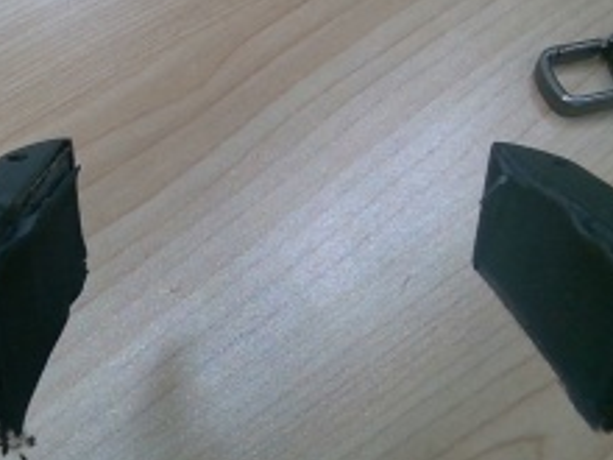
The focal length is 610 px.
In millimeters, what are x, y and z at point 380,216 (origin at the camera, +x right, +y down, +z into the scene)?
(18, -4, 158)

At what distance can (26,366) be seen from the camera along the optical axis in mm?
82

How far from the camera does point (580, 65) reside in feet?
0.595

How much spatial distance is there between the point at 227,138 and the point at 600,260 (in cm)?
10.8

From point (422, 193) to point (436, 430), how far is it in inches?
2.29

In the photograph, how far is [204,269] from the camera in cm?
15.0

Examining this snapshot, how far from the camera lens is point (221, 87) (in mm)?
174

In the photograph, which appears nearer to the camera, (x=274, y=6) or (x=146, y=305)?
(x=146, y=305)

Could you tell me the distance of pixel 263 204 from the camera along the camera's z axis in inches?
6.23

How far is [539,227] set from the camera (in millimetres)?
95

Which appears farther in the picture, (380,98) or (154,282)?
(380,98)

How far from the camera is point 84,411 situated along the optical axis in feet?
0.441

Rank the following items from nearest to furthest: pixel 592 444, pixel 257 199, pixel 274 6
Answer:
1. pixel 592 444
2. pixel 257 199
3. pixel 274 6

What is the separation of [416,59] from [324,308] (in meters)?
0.082

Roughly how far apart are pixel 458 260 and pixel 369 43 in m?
0.072

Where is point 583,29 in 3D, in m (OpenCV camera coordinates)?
(0.083, -0.061, 0.187)

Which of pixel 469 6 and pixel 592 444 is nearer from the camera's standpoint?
pixel 592 444

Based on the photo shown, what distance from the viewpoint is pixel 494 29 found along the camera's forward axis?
18.6 cm

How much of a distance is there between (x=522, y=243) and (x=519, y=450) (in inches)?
2.28

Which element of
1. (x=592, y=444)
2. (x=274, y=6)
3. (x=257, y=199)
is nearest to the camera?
(x=592, y=444)

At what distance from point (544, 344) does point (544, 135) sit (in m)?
0.091

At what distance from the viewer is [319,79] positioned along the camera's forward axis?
0.579ft

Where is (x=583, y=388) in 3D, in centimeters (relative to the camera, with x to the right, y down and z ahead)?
(3.7, 2.1, 8.8)
